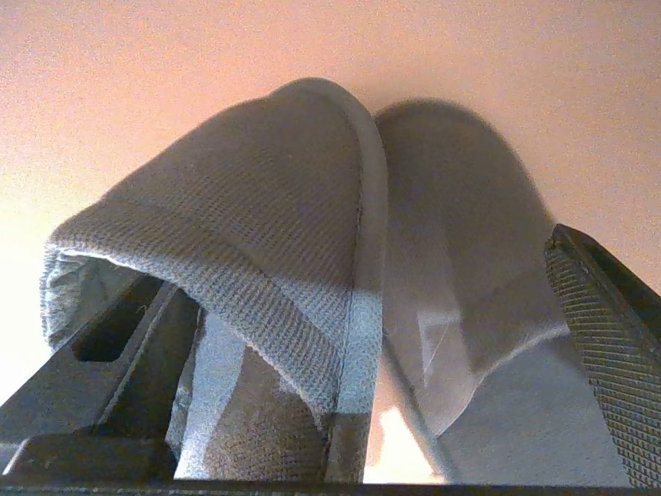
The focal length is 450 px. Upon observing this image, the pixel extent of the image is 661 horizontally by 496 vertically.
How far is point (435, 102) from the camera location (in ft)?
0.90

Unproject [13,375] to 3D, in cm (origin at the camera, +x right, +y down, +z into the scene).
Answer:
(-16.7, 6.7, 23.8)

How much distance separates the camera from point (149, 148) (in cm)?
28.7

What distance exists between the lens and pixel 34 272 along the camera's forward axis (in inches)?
10.28

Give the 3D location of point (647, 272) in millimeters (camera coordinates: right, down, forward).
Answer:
(170, 13, 233)

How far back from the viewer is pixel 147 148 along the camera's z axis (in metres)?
0.29

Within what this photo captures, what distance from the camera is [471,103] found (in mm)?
272

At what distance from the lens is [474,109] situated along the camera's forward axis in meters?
0.27

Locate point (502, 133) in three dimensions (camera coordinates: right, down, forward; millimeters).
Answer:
(103, -68, 263)

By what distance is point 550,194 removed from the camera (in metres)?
0.25

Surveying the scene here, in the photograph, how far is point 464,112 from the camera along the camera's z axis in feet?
0.89

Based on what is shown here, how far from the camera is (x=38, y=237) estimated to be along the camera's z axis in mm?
272
